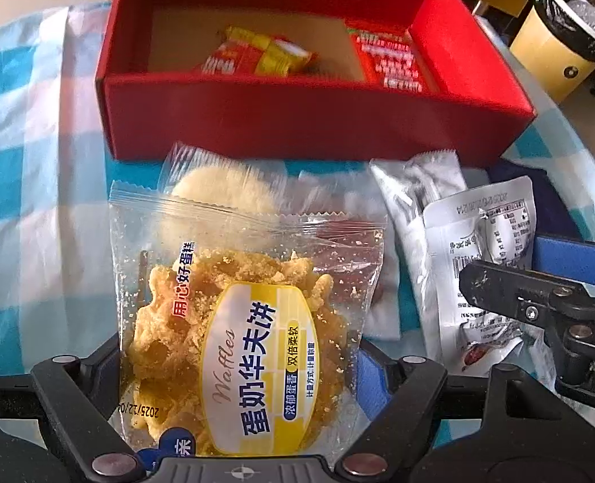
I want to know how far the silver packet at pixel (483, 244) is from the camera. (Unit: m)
0.163
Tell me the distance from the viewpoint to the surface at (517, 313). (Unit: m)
0.139
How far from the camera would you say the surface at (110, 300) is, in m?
0.205
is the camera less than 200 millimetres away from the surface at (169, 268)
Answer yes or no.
Yes.
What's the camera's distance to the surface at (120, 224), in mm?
142
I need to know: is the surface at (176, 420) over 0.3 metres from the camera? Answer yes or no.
No.
